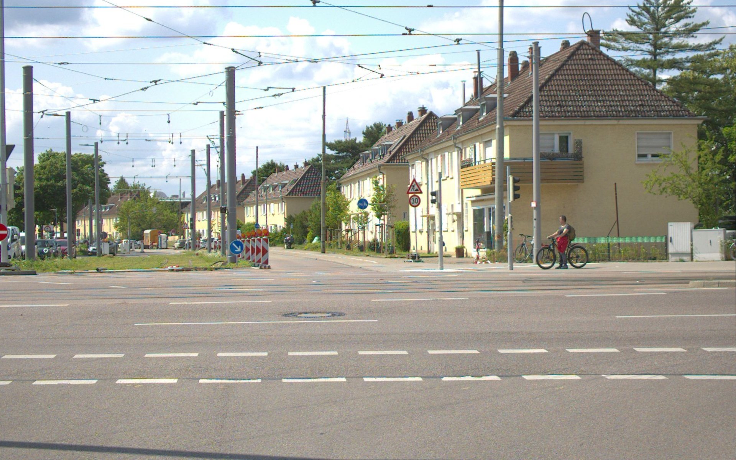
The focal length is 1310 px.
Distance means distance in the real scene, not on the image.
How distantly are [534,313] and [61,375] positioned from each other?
7.33 m

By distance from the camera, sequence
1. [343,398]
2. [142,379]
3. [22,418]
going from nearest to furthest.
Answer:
[22,418] < [343,398] < [142,379]

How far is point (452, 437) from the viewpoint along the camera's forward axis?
8.90m

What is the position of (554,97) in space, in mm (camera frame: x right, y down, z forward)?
(8680, -5840, 60166)

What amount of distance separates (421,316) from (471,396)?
21.9ft

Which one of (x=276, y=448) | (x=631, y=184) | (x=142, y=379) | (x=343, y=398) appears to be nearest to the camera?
(x=276, y=448)

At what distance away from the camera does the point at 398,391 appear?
10776 millimetres

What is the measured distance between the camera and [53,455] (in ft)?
26.9

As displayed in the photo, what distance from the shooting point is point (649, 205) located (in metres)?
59.8

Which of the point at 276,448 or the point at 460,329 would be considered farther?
the point at 460,329

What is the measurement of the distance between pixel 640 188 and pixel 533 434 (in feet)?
171

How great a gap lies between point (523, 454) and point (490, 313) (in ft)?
29.7

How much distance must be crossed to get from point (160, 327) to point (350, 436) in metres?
7.34

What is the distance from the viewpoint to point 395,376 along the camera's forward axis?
11661 millimetres

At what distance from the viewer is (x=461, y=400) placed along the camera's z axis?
1034 cm

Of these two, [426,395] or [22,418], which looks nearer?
[22,418]

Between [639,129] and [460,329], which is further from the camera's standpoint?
[639,129]

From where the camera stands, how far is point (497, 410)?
986 cm

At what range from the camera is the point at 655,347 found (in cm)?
1386

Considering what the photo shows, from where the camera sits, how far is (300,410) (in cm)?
986

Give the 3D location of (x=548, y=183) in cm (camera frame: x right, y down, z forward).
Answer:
(689, -156, 4941)

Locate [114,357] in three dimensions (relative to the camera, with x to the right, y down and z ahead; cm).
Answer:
(-248, 130, 1297)

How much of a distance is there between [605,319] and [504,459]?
28.2 feet
